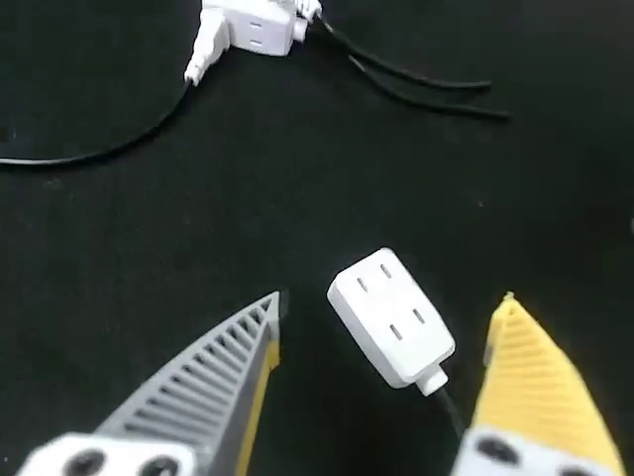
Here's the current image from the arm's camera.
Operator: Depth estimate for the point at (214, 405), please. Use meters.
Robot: approximately 0.090 meters
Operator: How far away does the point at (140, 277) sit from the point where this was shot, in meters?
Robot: approximately 0.193 meters
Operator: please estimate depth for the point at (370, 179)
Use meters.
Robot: approximately 0.235 meters
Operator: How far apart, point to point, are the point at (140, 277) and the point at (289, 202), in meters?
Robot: approximately 0.077 meters
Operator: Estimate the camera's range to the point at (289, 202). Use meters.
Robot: approximately 0.221 meters
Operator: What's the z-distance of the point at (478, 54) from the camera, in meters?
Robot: approximately 0.298 meters
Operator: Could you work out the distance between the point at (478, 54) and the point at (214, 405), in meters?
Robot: approximately 0.289 meters
